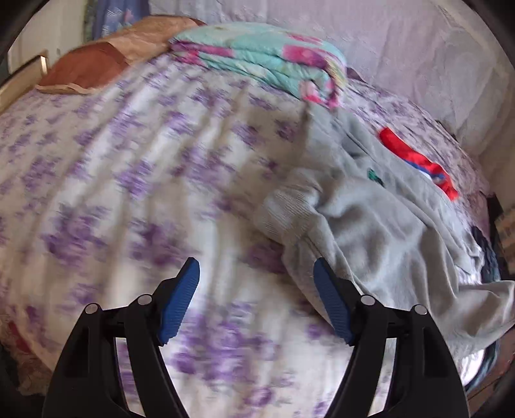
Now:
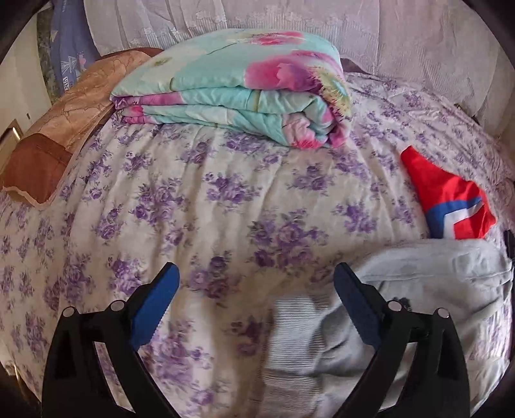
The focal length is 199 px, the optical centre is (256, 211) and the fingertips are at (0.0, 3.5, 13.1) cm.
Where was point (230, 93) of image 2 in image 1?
[268, 58]
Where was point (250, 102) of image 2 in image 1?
[280, 67]
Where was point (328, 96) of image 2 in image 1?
[332, 73]
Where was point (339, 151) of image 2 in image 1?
[333, 110]
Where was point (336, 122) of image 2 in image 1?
[334, 90]
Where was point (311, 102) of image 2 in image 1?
[320, 75]
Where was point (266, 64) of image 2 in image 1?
[296, 47]
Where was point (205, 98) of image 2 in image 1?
[250, 57]
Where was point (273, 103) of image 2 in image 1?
[295, 70]
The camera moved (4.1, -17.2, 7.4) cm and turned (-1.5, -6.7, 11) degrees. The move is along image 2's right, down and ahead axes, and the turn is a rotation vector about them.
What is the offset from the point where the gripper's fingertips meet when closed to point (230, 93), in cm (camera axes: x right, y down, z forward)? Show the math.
Same point in image 1: (268, 58)
Lens distortion: too large to triangulate
Estimated depth ≈ 25.0 cm
Right of the camera ≈ -3.7 cm
Down from the camera ≈ -17.2 cm
From the fingertips = (right, down, depth) − fingertips = (-3.7, -17.2, 25.0) − (0.0, 3.5, 13.1) = (-3.7, -20.7, 11.9) cm
Between the fingers? no
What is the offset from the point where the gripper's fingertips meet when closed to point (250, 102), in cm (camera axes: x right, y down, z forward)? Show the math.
Same point in image 1: (280, 67)
Lens distortion: too large to triangulate
Estimated depth ≈ 25.3 cm
Right of the camera ≈ -0.8 cm
Down from the camera ≈ -15.6 cm
From the fingertips = (right, down, depth) − fingertips = (-0.8, -15.6, 25.3) − (0.0, 3.5, 13.1) = (-0.8, -19.1, 12.2) cm
Between the fingers? no
